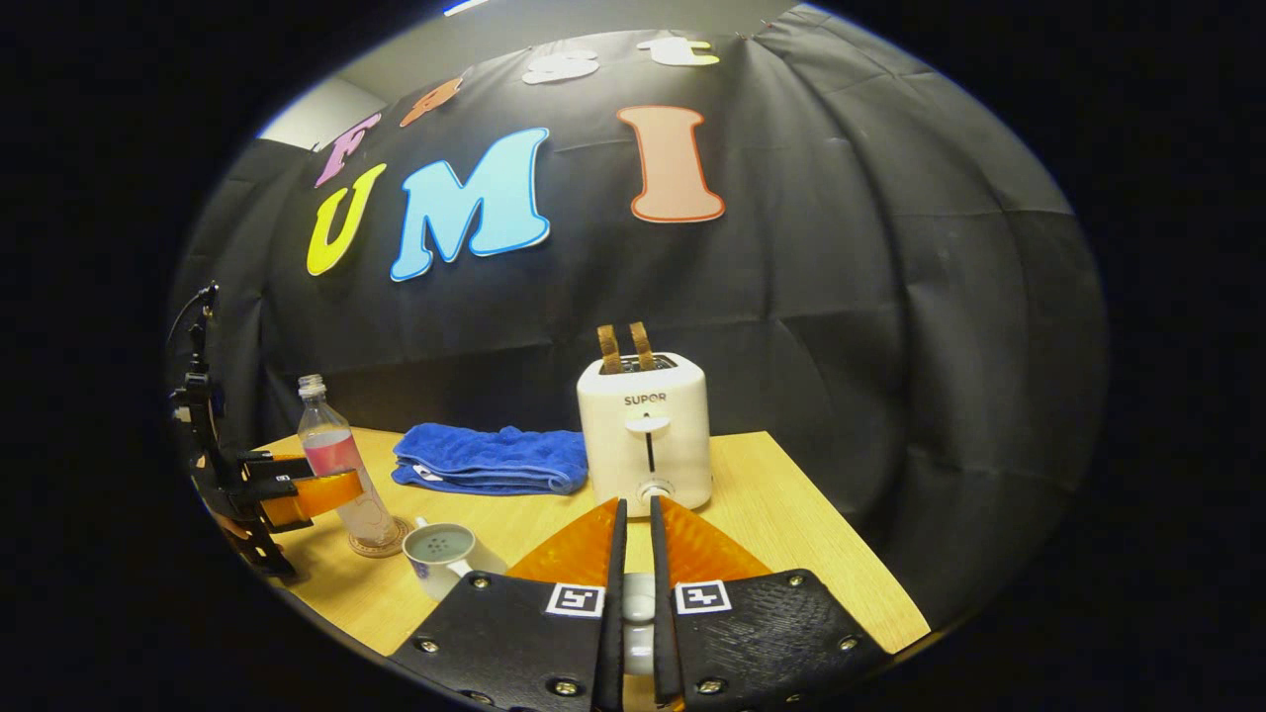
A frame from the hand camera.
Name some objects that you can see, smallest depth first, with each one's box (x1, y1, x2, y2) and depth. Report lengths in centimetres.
- white toaster: [577, 352, 712, 517]; 26.5 cm
- blue towel: [392, 423, 588, 495]; 37.7 cm
- blue letter M: [390, 128, 550, 282]; 45.1 cm
- orange letter I: [617, 106, 725, 222]; 46.3 cm

